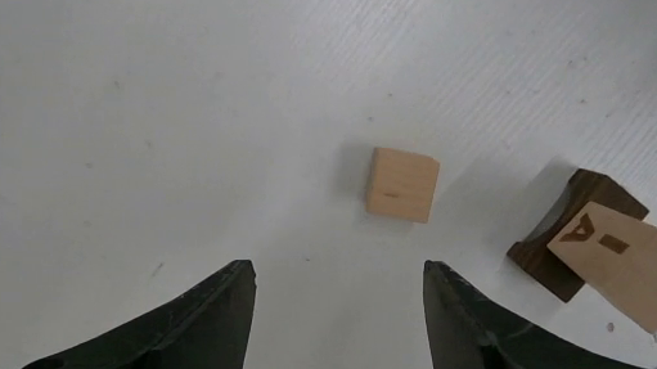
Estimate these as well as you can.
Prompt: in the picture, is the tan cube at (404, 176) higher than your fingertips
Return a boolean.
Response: True.

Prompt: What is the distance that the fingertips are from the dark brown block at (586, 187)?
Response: Roughly 15.6 cm.

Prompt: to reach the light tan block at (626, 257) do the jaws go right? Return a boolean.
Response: True

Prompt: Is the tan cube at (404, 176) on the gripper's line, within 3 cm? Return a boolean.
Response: False

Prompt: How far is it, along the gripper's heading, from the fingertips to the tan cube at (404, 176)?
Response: Roughly 8.0 cm.

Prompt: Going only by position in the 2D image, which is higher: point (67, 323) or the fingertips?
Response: The fingertips.

